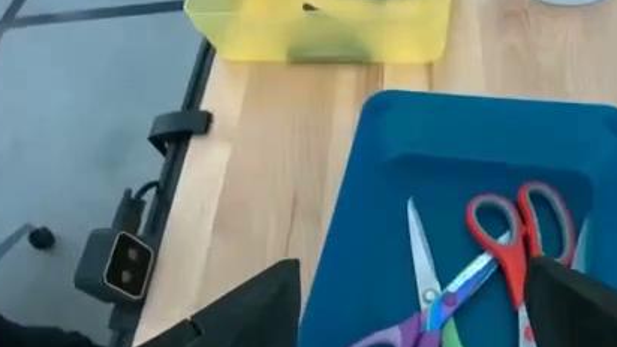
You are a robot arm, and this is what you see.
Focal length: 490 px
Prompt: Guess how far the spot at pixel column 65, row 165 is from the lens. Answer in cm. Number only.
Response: 172

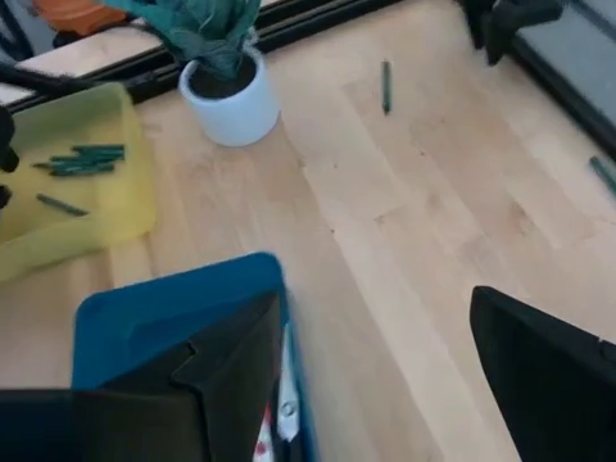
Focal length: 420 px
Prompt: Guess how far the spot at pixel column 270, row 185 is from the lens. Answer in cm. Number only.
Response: 47

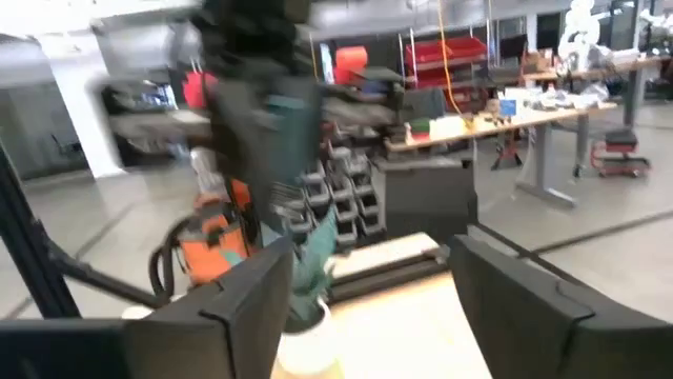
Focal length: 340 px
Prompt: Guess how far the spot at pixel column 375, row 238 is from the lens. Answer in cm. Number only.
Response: 233

